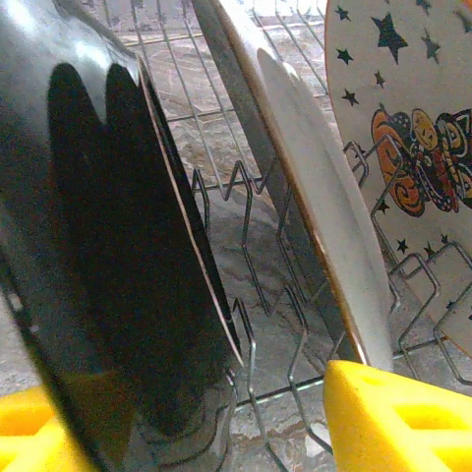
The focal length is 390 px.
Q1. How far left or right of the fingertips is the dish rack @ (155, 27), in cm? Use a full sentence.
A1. The TCP must translate sideways to align with the dish rack @ (155, 27), by 7.3 cm left.

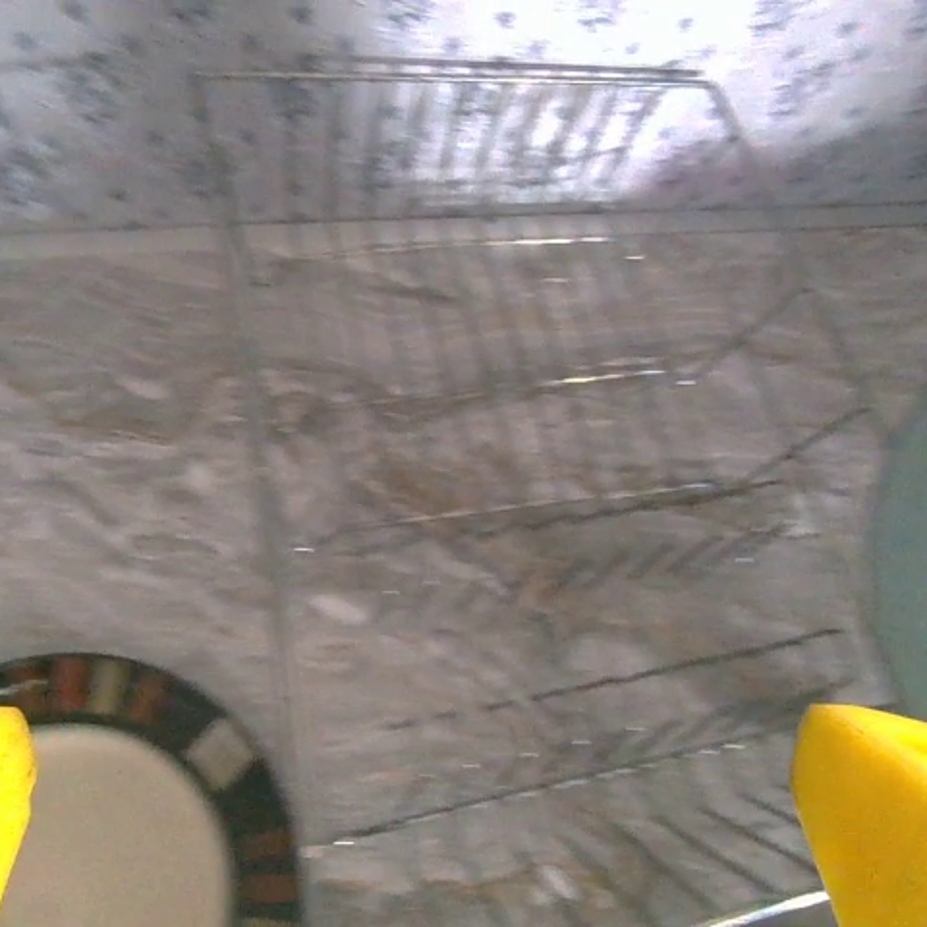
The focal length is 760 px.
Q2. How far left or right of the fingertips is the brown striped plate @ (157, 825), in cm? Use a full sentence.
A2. The TCP must translate sideways to align with the brown striped plate @ (157, 825), by 12.0 cm left.

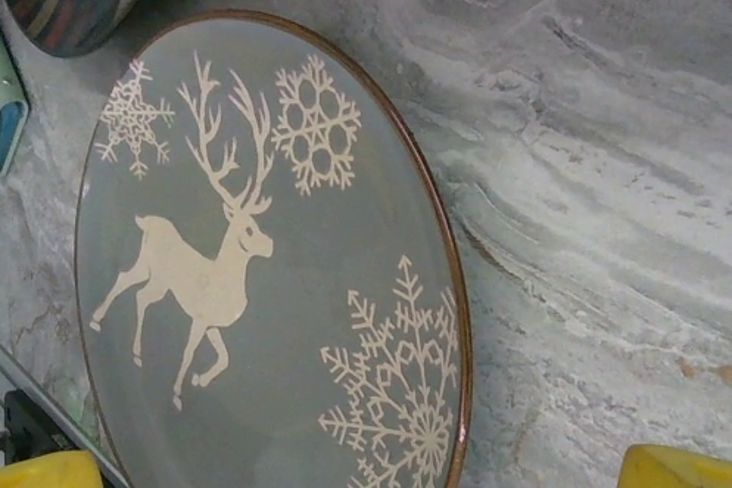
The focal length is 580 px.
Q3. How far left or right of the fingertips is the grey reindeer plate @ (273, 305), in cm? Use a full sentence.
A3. The TCP must translate sideways to align with the grey reindeer plate @ (273, 305), by 3.0 cm left.

